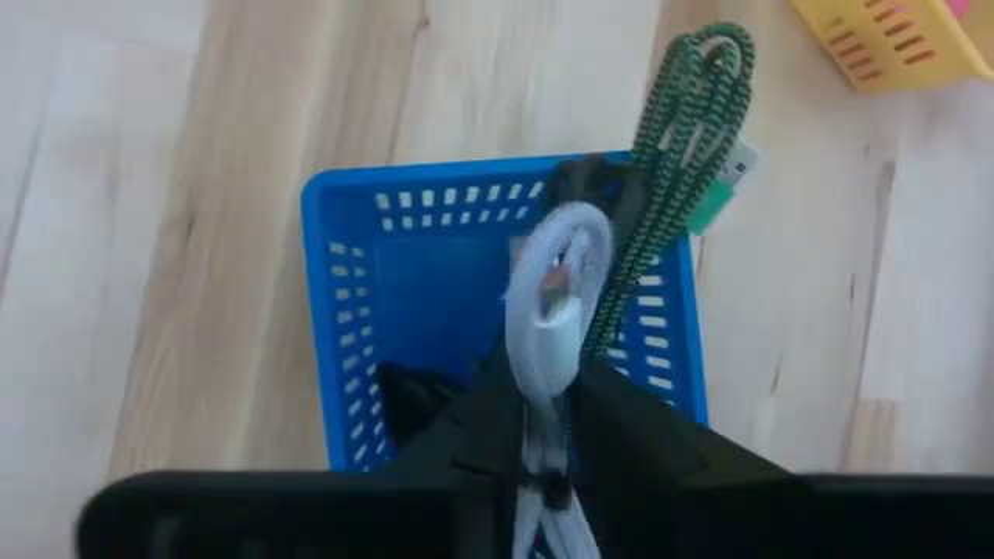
How far to the left or right of where the gripper is pointing is the blue basket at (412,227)?
1) left: 4.2 cm
2) right: 4.2 cm
1

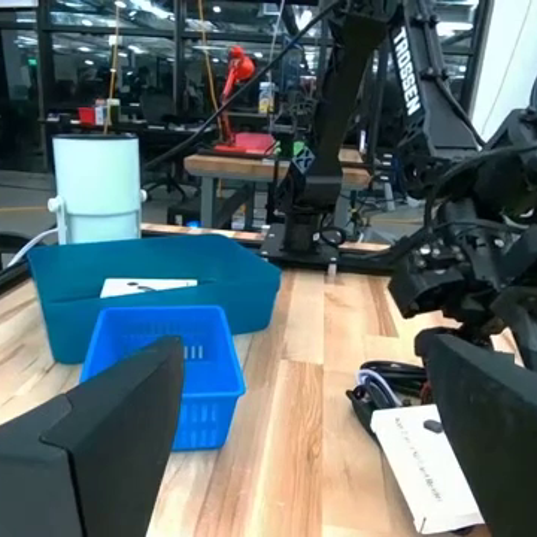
How far to the left or right of where the gripper is pointing is the blue basket at (130,327)?
1) left: 14.0 cm
2) right: 14.0 cm
1

